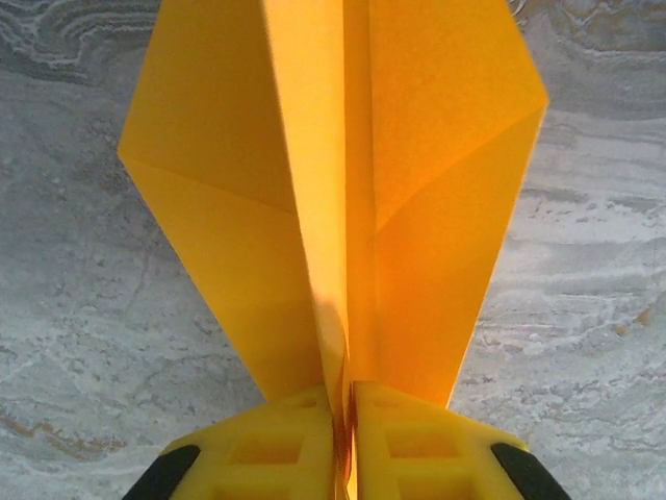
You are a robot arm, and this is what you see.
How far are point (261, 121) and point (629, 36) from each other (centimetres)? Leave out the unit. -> 9.3
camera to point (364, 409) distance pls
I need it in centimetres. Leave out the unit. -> 7.5
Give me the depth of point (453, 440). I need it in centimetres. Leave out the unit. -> 6.6
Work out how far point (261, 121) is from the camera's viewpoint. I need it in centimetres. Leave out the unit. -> 8.4
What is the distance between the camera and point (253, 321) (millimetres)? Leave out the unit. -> 90
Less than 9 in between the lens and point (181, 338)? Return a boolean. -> true
